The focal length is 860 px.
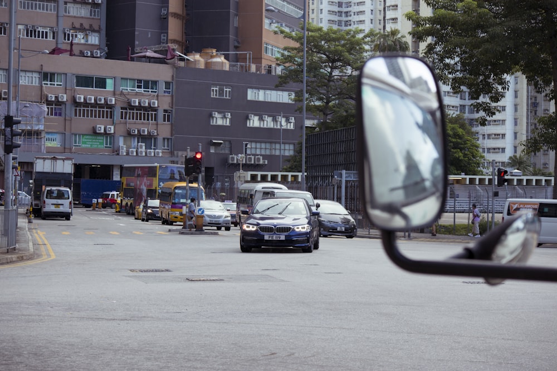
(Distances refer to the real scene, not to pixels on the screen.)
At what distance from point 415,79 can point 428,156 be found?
161 mm

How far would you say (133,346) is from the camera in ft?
27.8

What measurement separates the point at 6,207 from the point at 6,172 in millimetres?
4308

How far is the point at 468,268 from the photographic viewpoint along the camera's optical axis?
137 centimetres

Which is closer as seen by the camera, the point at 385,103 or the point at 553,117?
the point at 385,103

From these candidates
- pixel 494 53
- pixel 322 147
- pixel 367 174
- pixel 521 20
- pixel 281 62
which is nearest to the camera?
pixel 367 174

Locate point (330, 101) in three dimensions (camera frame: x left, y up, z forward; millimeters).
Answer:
(-3969, 6479, 66062)

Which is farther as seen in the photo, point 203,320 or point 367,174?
point 203,320

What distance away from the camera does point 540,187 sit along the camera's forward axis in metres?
70.2

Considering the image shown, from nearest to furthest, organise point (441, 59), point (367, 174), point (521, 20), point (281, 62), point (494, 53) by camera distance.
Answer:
point (367, 174)
point (521, 20)
point (494, 53)
point (441, 59)
point (281, 62)

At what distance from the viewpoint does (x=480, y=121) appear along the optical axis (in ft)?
118

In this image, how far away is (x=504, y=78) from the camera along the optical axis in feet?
102

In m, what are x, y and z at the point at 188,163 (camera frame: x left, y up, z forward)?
(3.78, 0.94, 36.03)

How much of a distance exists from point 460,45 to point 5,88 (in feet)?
183

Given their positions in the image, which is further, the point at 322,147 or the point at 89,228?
the point at 322,147

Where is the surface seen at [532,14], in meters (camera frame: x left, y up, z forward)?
(-2.62, 1.77, 8.84)

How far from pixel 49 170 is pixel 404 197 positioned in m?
55.7

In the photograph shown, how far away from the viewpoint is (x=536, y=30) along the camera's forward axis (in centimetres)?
1045

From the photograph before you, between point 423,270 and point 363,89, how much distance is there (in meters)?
0.35

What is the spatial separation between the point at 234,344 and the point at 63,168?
4885 cm

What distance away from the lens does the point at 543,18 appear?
8.52m

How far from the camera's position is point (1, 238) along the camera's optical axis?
824 inches

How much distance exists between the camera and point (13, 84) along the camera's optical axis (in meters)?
75.9
